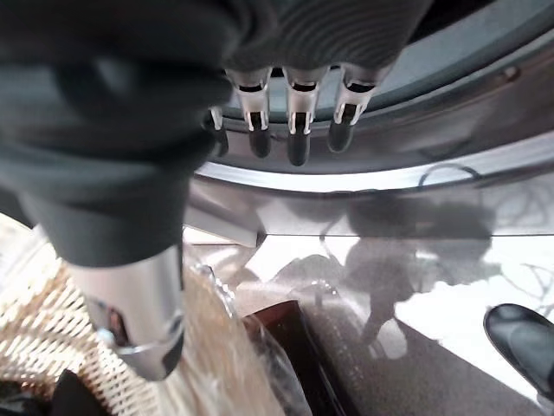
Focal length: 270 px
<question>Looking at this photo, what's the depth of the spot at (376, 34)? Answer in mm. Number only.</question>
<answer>64</answer>
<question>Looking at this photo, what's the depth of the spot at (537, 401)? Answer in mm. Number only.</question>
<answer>385</answer>
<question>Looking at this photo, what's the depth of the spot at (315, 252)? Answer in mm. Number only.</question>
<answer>623</answer>
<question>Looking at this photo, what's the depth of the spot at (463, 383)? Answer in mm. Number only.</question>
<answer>433</answer>
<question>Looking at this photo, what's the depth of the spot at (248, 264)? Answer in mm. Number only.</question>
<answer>699</answer>
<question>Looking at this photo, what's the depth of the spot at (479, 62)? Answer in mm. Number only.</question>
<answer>146</answer>
